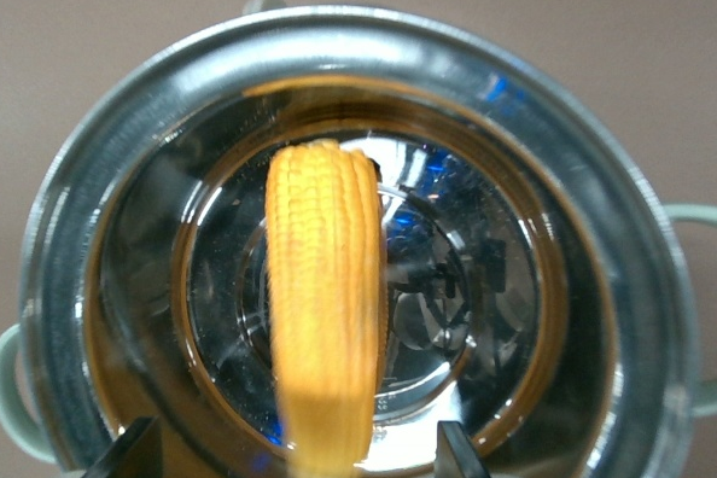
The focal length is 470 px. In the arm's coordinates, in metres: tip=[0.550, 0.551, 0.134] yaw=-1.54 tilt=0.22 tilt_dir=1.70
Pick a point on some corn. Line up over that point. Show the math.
Corn: at (324, 229)
Spot straight below the gripper: (320, 400)
Error right in the image ≈ 0.003 m
Error up in the image ≈ 0.069 m
Image right, in the arm's axes = (cos(yaw), sin(yaw)) = (cos(-1.54), sin(-1.54)) = (0.031, -1.000)
Image up, in the arm's axes = (-sin(yaw), cos(yaw)) = (1.000, 0.031)
Move = error right * image right + error up * image up = 0.003 * (0.031, -1.000) + 0.069 * (1.000, 0.031) = (0.069, -0.001) m
Target = tip + move = (0.550, 0.551) + (0.069, -0.001) = (0.619, 0.550) m
Length of the move = sqrt(0.069^2 + (-0.001)^2) = 0.069 m
Lined up to begin with (within 0.02 m)? 0.069 >= 0.02, so no
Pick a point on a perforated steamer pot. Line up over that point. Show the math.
Perforated steamer pot: at (543, 314)
Spot straight below the gripper: (320, 400)
Error right in the image ≈ 0.097 m
Error up in the image ≈ 0.024 m
Image right, in the arm's axes = (cos(yaw), sin(yaw)) = (cos(-1.54), sin(-1.54)) = (0.031, -1.000)
Image up, in the arm's axes = (-sin(yaw), cos(yaw)) = (1.000, 0.031)
Move = error right * image right + error up * image up = 0.097 * (0.031, -1.000) + 0.024 * (1.000, 0.031) = (0.027, -0.096) m
Target = tip + move = (0.550, 0.551) + (0.027, -0.096) = (0.577, 0.455) m
Length of the move = sqrt(0.027^2 + (-0.096)^2) = 0.100 m
Lined up to begin with (within 0.02 m)? 0.100 >= 0.02, so no
